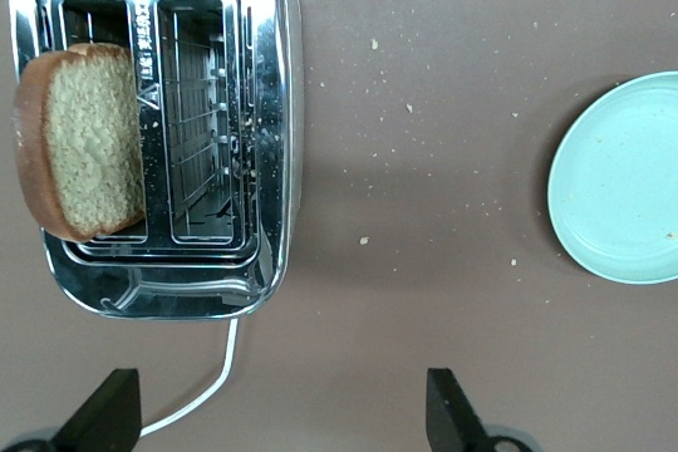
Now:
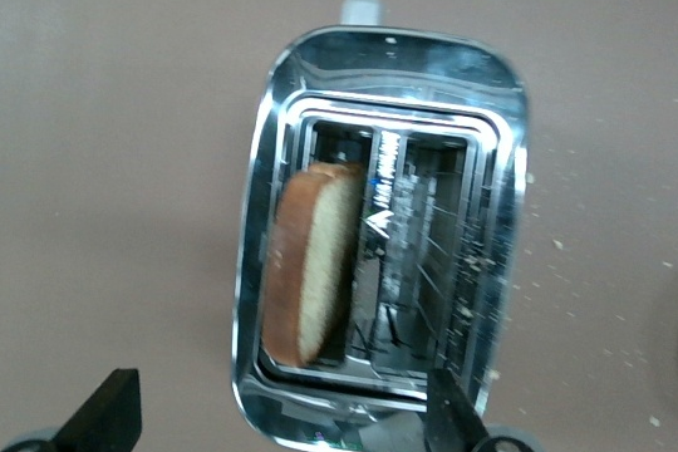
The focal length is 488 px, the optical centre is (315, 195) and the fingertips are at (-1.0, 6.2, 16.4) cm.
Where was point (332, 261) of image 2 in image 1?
[110, 140]
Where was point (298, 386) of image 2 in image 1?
[109, 261]
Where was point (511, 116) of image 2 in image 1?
out of view
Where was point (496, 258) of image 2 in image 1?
[268, 116]
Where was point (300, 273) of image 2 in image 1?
[44, 148]
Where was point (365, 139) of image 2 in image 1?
[124, 13]
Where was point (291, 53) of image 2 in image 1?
out of view
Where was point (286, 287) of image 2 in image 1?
[31, 164]
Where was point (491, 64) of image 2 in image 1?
out of view
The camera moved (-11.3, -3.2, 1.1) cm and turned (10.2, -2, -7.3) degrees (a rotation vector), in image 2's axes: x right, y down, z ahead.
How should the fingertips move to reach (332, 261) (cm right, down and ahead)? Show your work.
In image 1: (110, 140)
Lens distortion: small
Without the rotation = (110, 140) rotated by (-10.2, 2, 7.3) degrees = (134, 203)
Disparity in x = 134 - 332 = -198 px
Pixels from centre = 134 - 315 = -181 px
Depth = (focal length × move right - pixels from centre × move ahead) / disparity = (488 × (-11.3) - (-181) × 1.1) / (-198) = (-5514.4 - (-199.1)) / (-198) = -5315.3 / (-198) = 26.8 cm
Right of the camera = (x - centre x) × depth / focal length = (332 - 315) × 26.8 / 488 = 0.9 cm
Down from the camera = (y - centre y) × depth / focal length = (261 - 195) × 26.8 / 488 = 3.6 cm
Offset = (right, down, depth) - fingertips = (0.9, 3.6, 26.8) - (-1.0, 6.2, 16.4) = (1.9, -2.6, 10.4) cm
If I closed now, would that point be between the fingertips? no
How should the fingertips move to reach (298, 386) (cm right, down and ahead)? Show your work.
In image 1: (109, 261)
Lens distortion: small
Without the rotation = (109, 261) rotated by (-10.2, 2, 7.3) degrees = (109, 324)
Disparity in x = 109 - 298 = -189 px
Pixels from centre = 109 - 315 = -206 px
Depth = (focal length × move right - pixels from centre × move ahead) / disparity = (488 × (-11.3) - (-206) × 1.1) / (-189) = (-5514.4 - (-226.6)) / (-189) = -5287.8 / (-189) = 28.0 cm
Right of the camera = (x - centre x) × depth / focal length = (298 - 315) × 28.0 / 488 = -1.0 cm
Down from the camera = (y - centre y) × depth / focal length = (386 - 195) × 28.0 / 488 = 11.0 cm
Offset = (right, down, depth) - fingertips = (-1.0, 11.0, 28.0) - (-1.0, 6.2, 16.4) = (0.0, 4.8, 11.6) cm
If I closed now, would that point be between the fingertips? no
